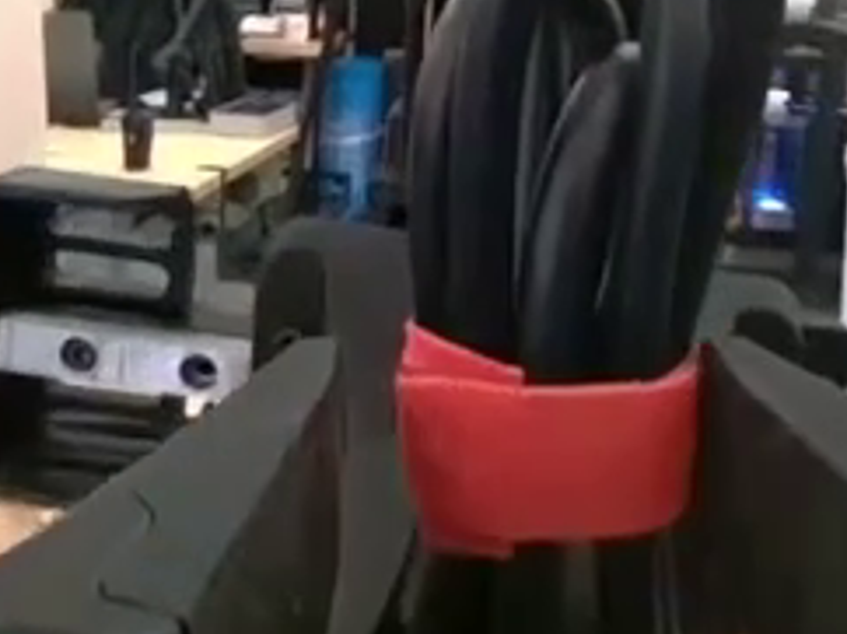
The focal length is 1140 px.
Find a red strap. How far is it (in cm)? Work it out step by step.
Pixel: (547, 446)
Edge pixels: (401, 435), (693, 468)
Size in pixels = sqrt((693 - 401)**2 + (468 - 435)**2) = 294 px
Real size ~ 2.6 cm
Depth = focal length * real size / size in pixels = 1140 * 2.6 / 294 = 10.1 cm
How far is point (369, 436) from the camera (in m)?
0.147
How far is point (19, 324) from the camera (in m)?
0.191
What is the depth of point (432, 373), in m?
0.100
